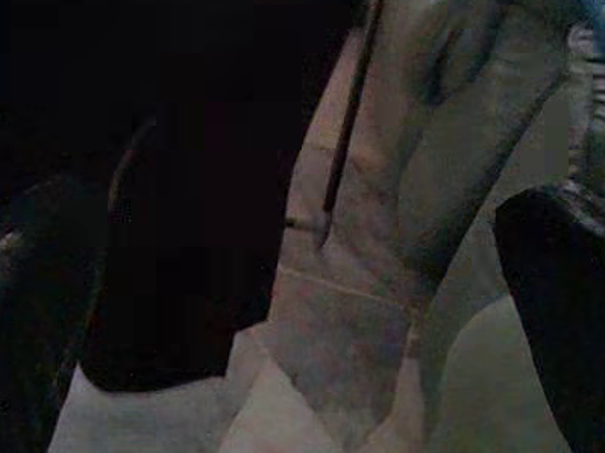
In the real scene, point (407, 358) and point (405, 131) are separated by 32.4 centimetres, point to point.
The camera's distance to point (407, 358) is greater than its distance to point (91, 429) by 14.4 centimetres.
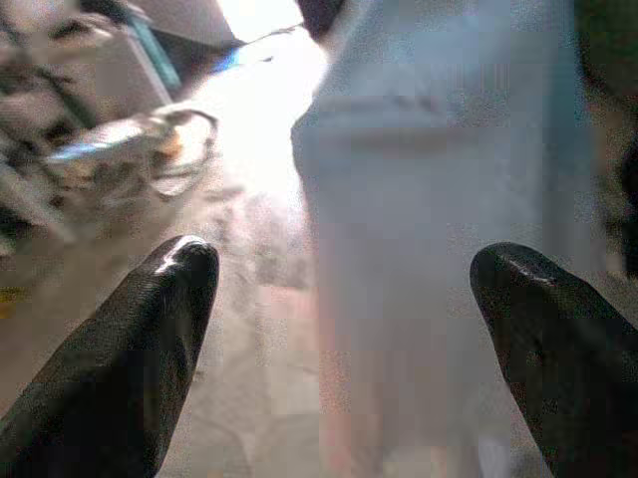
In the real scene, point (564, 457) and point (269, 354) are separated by 86.9 centimetres, point to point.
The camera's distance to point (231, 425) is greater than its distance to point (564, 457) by 74.9 centimetres.
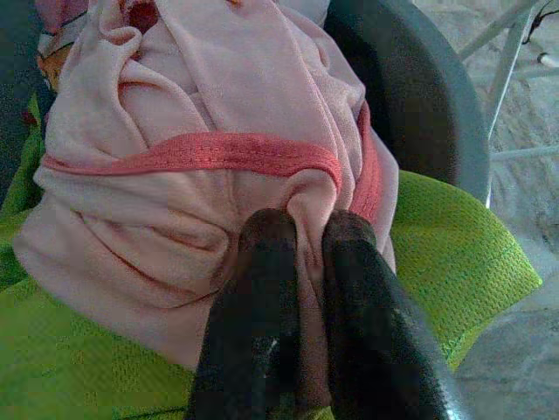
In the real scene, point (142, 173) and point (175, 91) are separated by 3.2 centimetres, point to point.
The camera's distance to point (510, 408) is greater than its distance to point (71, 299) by 47.6 centimetres.
